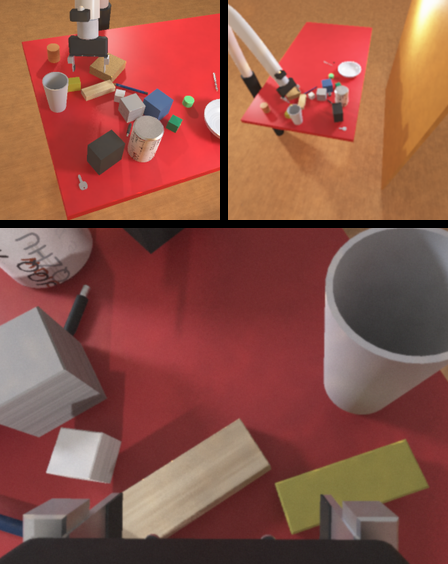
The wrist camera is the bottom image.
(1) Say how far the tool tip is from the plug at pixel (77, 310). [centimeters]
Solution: Around 20.6 centimeters.
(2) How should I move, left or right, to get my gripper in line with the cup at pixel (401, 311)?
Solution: Right.
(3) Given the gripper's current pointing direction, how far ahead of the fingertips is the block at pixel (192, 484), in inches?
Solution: Around 2.2 inches.
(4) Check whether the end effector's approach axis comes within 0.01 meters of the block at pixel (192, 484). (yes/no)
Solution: No.
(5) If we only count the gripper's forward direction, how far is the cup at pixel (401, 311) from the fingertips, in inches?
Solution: Around 1.7 inches.
